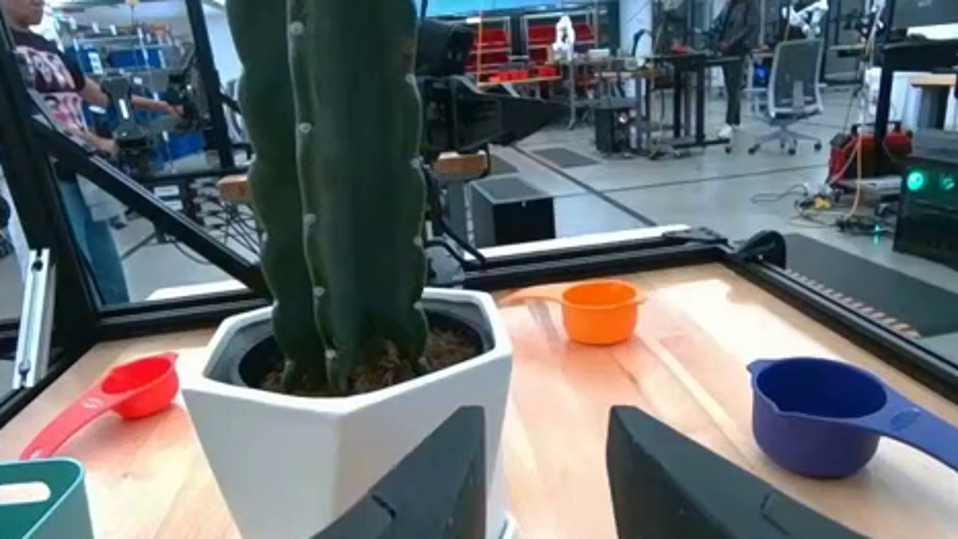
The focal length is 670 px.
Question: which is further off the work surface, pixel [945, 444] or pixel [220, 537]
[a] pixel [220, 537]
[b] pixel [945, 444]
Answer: b

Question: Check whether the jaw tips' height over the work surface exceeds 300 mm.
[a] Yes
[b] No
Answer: b

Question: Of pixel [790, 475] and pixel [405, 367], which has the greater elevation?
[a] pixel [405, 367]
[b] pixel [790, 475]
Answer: a

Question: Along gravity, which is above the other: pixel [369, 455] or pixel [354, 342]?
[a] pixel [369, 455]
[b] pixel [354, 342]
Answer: b

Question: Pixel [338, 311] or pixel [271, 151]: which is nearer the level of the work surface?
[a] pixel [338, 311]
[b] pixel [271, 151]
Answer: a

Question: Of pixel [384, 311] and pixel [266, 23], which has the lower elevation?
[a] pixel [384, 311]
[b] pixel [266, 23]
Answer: a

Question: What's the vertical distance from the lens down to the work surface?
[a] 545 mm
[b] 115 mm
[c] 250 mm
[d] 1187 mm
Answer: c

